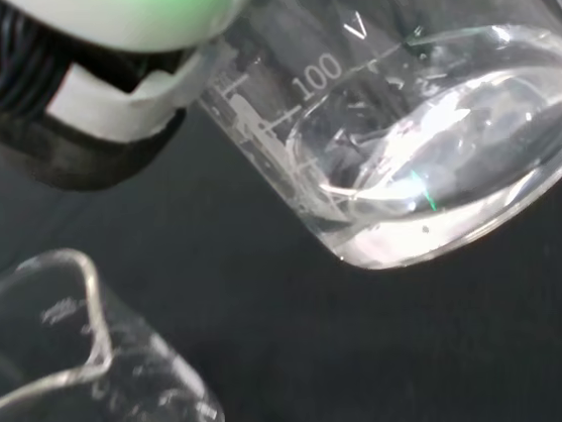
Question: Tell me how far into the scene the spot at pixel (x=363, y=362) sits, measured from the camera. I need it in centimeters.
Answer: Approximately 26.6cm.

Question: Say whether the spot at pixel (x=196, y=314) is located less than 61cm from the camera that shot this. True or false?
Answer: true

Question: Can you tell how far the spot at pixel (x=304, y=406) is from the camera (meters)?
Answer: I'd say 0.265m.

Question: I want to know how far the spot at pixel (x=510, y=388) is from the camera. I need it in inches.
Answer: 9.2in from the camera.

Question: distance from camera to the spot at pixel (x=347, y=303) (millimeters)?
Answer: Roughly 292mm.

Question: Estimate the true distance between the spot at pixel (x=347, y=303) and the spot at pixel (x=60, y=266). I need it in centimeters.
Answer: About 20.5cm apart.

